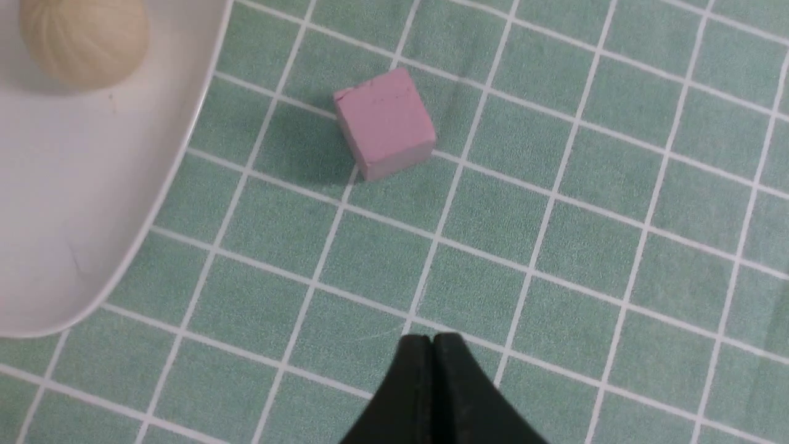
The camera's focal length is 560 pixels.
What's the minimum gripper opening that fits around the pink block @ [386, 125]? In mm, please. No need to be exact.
38 millimetres
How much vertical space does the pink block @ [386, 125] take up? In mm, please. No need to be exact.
37 millimetres
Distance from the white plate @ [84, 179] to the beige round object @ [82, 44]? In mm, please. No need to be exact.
61 millimetres
